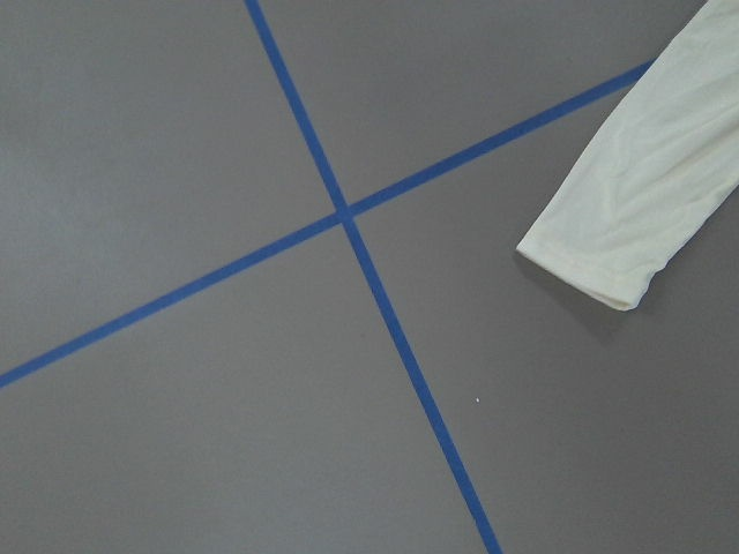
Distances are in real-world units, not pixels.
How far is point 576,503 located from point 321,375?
0.704 ft

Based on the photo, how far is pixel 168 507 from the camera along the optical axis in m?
0.435

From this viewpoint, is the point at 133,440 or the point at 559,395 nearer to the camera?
the point at 559,395

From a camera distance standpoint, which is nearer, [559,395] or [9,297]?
[559,395]

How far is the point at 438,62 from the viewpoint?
42.6 centimetres

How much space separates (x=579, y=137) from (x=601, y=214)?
0.202ft

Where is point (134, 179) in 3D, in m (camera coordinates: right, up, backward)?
(-0.198, 0.085, -0.452)

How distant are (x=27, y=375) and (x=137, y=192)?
0.183 metres

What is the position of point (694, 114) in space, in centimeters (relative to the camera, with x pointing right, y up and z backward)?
(24.1, 12.3, -39.8)

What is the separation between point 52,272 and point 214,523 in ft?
0.819

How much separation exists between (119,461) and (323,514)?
0.574 ft

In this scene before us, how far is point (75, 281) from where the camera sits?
0.454 meters

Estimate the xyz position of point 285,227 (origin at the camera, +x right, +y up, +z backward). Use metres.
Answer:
(-0.068, 0.042, -0.434)

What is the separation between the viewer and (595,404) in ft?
1.316

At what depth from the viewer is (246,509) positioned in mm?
428

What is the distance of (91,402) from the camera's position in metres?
0.447

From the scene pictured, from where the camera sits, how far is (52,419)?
1.479 ft

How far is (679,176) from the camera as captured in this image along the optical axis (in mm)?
396

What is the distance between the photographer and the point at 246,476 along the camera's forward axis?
1.407 feet

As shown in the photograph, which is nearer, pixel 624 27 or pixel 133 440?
pixel 624 27

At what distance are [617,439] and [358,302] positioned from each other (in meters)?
0.219
